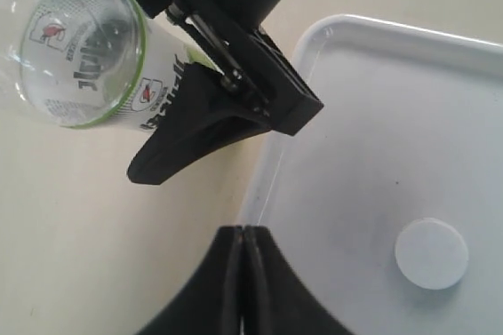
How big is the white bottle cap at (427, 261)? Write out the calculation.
Physical size ≈ 4.1 cm
Endpoints: (416, 285), (446, 223)
Size in pixels = √((446 − 416)² + (285 − 223)²) = 69 px
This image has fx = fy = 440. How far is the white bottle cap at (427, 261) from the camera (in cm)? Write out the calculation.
Distance from the camera = focal length × physical size / size in pixels = 440 × 4.1 / 69 = 26.1 cm
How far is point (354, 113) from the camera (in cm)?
29.2
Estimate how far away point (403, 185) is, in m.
0.278
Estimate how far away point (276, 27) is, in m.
0.316
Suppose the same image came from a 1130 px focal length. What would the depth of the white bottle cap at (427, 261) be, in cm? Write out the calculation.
Distance from the camera = focal length × physical size / size in pixels = 1130 × 4.1 / 69 = 67.1 cm
